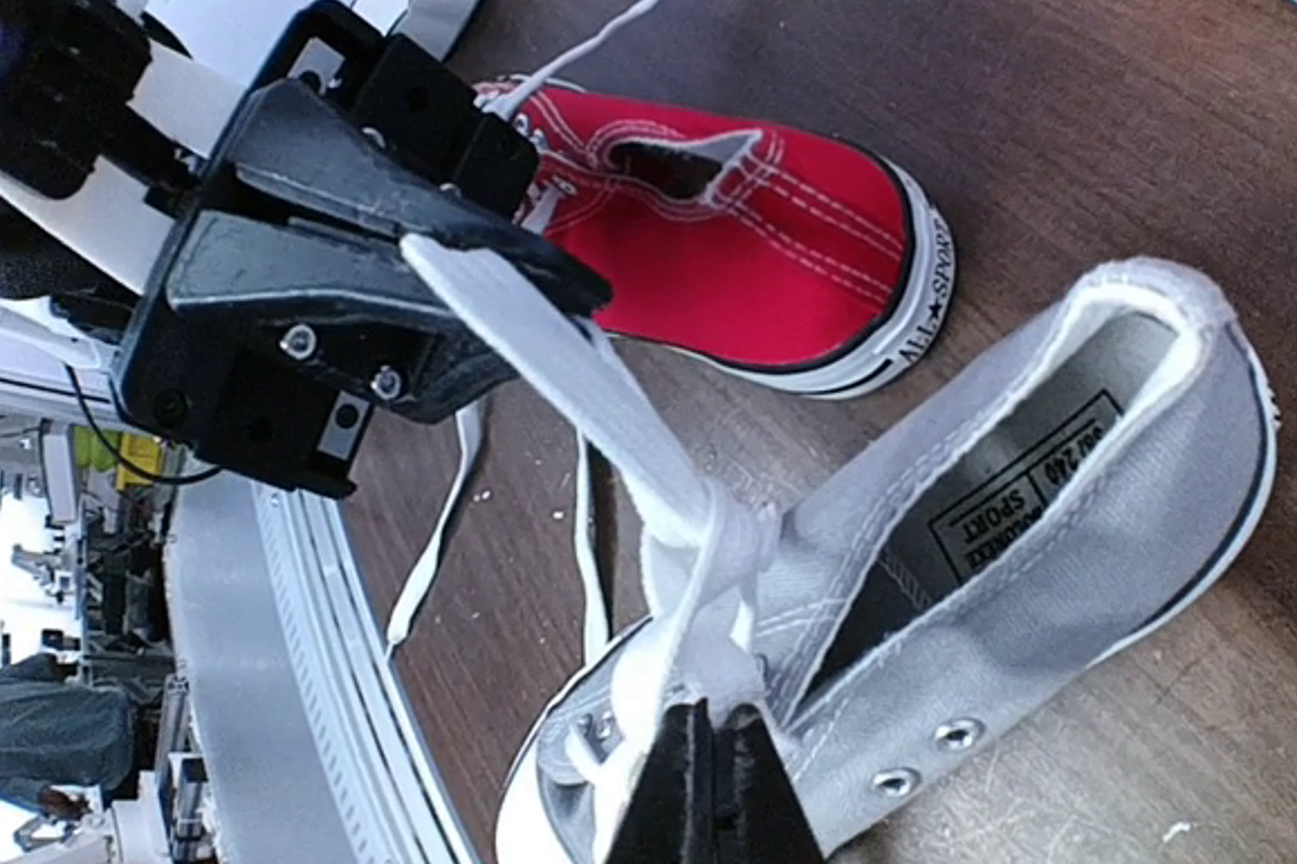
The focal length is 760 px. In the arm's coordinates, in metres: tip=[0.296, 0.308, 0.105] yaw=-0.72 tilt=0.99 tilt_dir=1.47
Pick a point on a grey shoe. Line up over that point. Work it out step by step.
Grey shoe: pixel (1062, 499)
Spot straight below the gripper: (848, 700)
Gap right in the image ~ 0.040 m
Gap up in the image ~ 0.030 m
Image right, in the arm's axes = (cos(yaw), sin(yaw)) = (cos(-0.72), sin(-0.72)) = (0.752, -0.659)
Image up, in the arm's axes = (-sin(yaw), cos(yaw)) = (0.659, 0.752)
Move = gap right * image right + gap up * image up = 0.040 * (0.752, -0.659) + 0.030 * (0.659, 0.752) = (0.050, -0.004) m
New position = tip + move = (0.296, 0.308) + (0.050, -0.004) = (0.346, 0.304) m
Distance to move = sqrt(0.050**2 + (-0.004)**2) = 0.050 m
Already lined up (within 0.02 m)? 0.050 >= 0.02, so no
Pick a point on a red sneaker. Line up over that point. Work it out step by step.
Red sneaker: pixel (768, 252)
Spot straight below the gripper: (848, 700)
Gap right in the image ~ -0.011 m
Gap up in the image ~ 0.084 m
Image right, in the arm's axes = (cos(yaw), sin(yaw)) = (cos(-0.72), sin(-0.72)) = (0.752, -0.659)
Image up, in the arm's axes = (-sin(yaw), cos(yaw)) = (0.659, 0.752)
Move = gap right * image right + gap up * image up = -0.011 * (0.752, -0.659) + 0.084 * (0.659, 0.752) = (0.047, 0.070) m
New position = tip + move = (0.296, 0.308) + (0.047, 0.070) = (0.343, 0.378) m
Distance to move = sqrt(0.047**2 + 0.070**2) = 0.084 m
Already lined up (within 0.02 m)? 0.084 >= 0.02, so no
